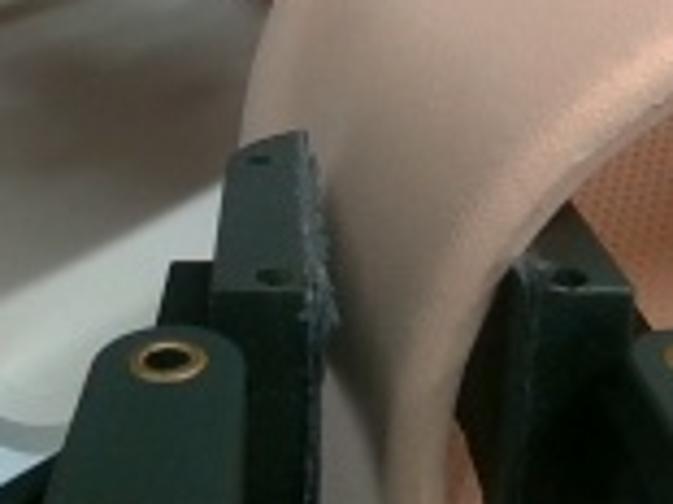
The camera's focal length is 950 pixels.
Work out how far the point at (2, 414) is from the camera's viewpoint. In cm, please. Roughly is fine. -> 25 centimeters
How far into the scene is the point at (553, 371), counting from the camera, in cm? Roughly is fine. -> 8 centimeters
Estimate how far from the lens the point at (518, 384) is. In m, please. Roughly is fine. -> 0.08 meters
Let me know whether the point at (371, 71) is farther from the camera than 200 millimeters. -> Nope
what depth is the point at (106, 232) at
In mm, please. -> 309 millimeters
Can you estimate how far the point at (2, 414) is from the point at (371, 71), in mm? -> 181 millimeters
